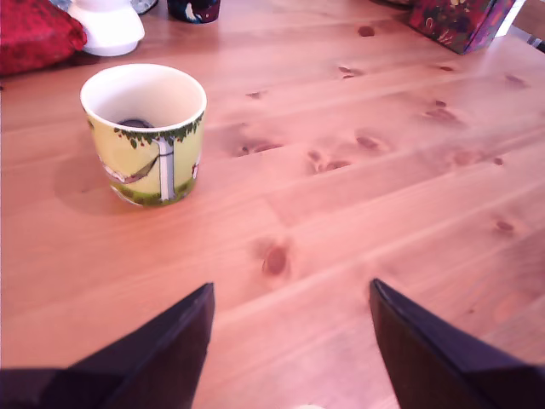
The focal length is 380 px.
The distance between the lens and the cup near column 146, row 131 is 25 centimeters.
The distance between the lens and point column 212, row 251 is 29 centimeters.
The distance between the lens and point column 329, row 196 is 35 centimeters.
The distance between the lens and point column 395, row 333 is 10 centimeters.
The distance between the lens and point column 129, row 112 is 30 centimeters.
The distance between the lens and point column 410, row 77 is 53 centimeters.
